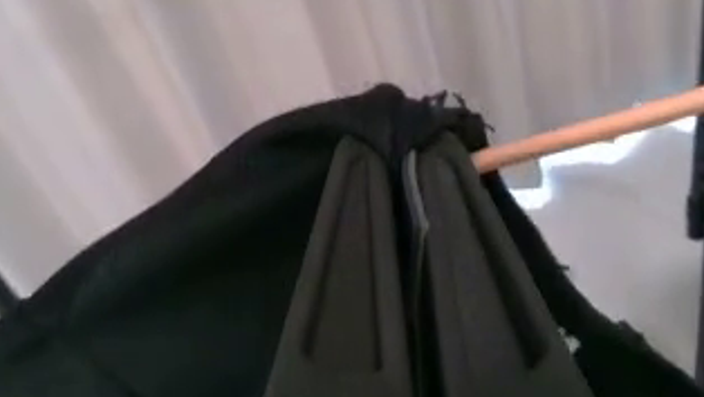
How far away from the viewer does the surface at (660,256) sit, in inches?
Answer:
approx. 56.9 inches
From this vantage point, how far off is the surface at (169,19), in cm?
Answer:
approx. 113.7 centimetres
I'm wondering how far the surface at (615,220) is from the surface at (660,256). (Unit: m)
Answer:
approx. 0.120 metres
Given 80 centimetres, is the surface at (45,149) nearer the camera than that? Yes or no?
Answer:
no
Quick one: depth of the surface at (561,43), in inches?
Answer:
approx. 59.7 inches
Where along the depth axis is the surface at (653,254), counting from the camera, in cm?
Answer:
approx. 145.3 centimetres
